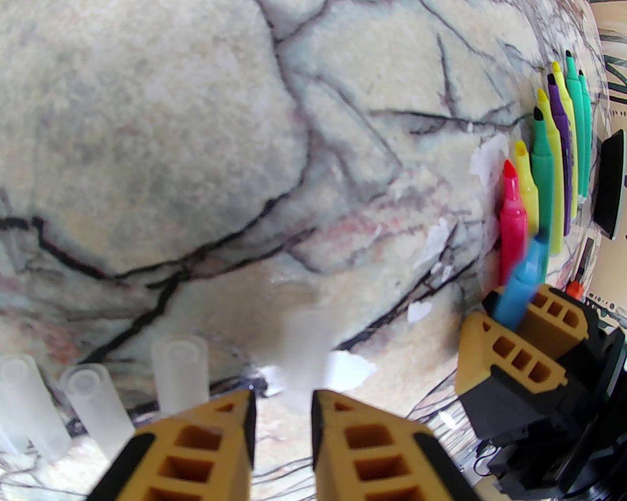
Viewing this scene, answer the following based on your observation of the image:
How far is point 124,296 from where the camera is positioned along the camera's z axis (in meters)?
0.075

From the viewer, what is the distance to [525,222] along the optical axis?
125 mm

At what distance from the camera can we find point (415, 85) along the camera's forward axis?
0.299 ft

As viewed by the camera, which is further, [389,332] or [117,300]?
[389,332]

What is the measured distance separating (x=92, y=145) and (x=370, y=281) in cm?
9.2

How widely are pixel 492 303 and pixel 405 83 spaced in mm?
110

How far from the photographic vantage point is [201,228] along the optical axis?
0.078m

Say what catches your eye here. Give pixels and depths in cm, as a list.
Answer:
- blurry pen cap (306, 343): 10.4 cm

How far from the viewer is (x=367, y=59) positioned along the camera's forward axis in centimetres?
8.2

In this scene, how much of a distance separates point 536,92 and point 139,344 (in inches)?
8.80

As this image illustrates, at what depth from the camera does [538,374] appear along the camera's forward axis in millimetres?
96

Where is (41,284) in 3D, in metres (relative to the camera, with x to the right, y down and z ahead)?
(-0.061, 0.011, 0.064)

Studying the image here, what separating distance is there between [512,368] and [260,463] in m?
0.116

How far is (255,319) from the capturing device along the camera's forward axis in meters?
0.093

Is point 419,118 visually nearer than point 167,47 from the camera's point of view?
No

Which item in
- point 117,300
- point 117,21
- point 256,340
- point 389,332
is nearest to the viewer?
point 117,21

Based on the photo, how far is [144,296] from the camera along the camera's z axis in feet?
0.253

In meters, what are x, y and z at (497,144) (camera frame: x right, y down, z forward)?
(0.097, -0.044, 0.119)
